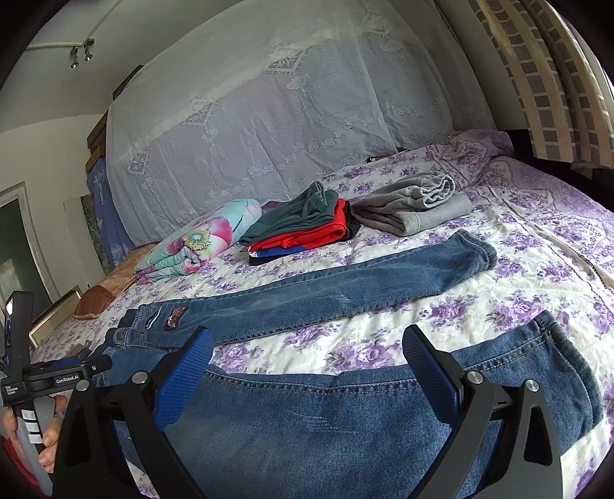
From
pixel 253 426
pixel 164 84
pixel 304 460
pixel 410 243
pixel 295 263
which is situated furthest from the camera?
pixel 164 84

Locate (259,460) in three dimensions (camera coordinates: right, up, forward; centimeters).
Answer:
(-3.5, -14.1, 12.2)

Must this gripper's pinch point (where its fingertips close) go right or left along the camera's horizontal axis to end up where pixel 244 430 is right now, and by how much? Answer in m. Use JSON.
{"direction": "left", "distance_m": 0.052}

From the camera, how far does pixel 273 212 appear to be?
64.0cm

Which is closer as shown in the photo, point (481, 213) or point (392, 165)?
point (481, 213)

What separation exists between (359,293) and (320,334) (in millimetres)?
71

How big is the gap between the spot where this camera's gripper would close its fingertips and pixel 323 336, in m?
0.127

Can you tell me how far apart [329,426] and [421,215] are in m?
0.387

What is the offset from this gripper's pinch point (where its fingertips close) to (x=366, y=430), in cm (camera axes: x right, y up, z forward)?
(4.0, -8.1, 0.3)

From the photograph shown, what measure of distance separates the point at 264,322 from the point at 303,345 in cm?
6.2

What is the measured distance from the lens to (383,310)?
0.260m

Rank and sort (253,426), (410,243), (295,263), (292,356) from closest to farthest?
(253,426) < (292,356) < (410,243) < (295,263)

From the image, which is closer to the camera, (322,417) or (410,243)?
(322,417)

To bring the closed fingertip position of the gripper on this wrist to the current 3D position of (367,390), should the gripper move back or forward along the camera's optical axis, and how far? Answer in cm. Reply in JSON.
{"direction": "forward", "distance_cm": 3.1}

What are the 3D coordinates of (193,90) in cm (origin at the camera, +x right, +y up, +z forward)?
(-52.7, 78.9, 77.7)

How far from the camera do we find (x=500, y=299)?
0.183 metres

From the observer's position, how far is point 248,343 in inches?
10.87

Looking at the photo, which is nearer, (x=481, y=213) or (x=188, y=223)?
(x=481, y=213)

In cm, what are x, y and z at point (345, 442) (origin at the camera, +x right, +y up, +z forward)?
(2.6, -12.5, 12.7)

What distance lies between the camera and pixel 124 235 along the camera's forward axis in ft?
4.067

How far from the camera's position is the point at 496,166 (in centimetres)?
48.8

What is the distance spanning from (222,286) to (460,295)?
1.462 feet

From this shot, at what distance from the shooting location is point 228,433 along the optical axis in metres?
0.146

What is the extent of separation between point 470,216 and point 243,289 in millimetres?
481

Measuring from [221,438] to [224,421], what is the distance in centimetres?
1.8

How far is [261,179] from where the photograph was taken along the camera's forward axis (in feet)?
3.047

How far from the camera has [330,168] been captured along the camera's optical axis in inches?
31.97
